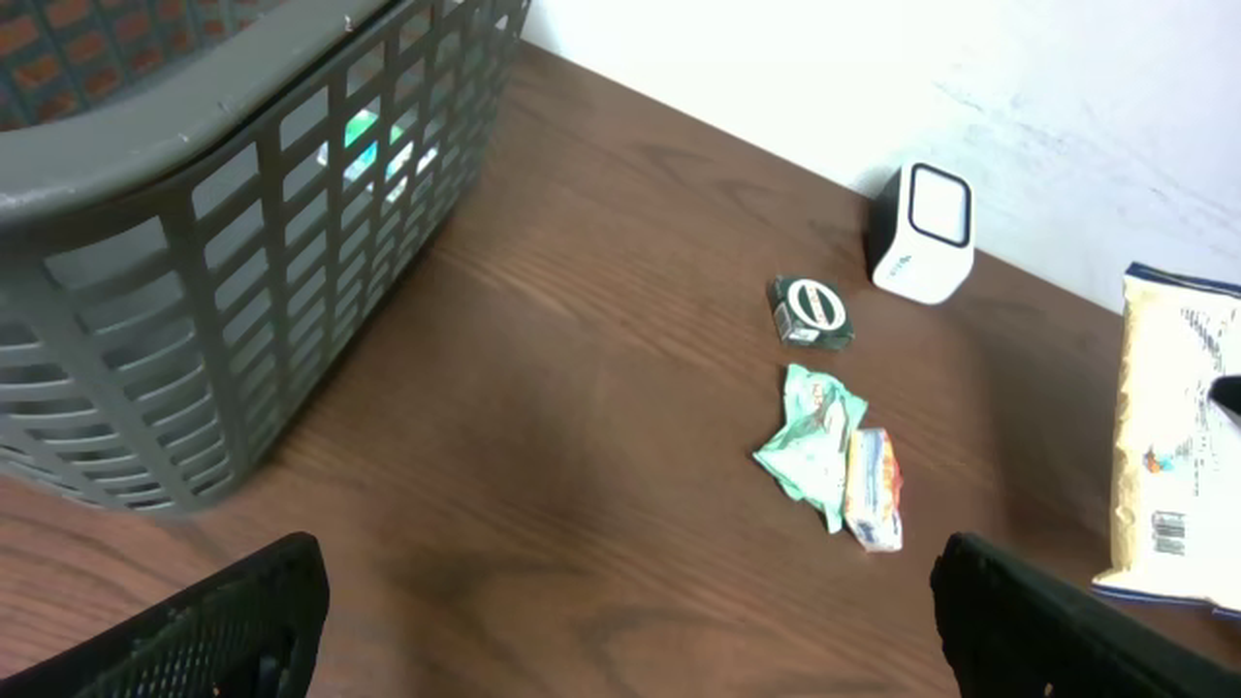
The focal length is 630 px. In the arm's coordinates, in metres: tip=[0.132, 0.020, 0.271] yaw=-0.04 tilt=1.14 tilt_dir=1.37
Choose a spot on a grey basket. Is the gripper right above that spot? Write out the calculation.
Grey basket: pixel (222, 214)
Going straight down, the gripper lands: below the picture
Gap right in the picture ~ -0.101 m
Gap up in the picture ~ 0.106 m
Picture right, in the arm's axes = (cos(yaw), sin(yaw)) = (cos(-0.04), sin(-0.04)) = (0.999, -0.040)
Picture up, in the arm's axes = (-sin(yaw), cos(yaw)) = (0.040, 0.999)
Move = gap right * picture right + gap up * picture up = -0.101 * (0.999, -0.040) + 0.106 * (0.040, 0.999) = (-0.097, 0.110) m
Target = tip + move = (0.132, 0.020) + (-0.097, 0.110) = (0.035, 0.130) m
Distance to move = sqrt((-0.097)**2 + 0.110**2) = 0.147 m
Lined up (within 0.02 m)? 0.147 >= 0.02, so no
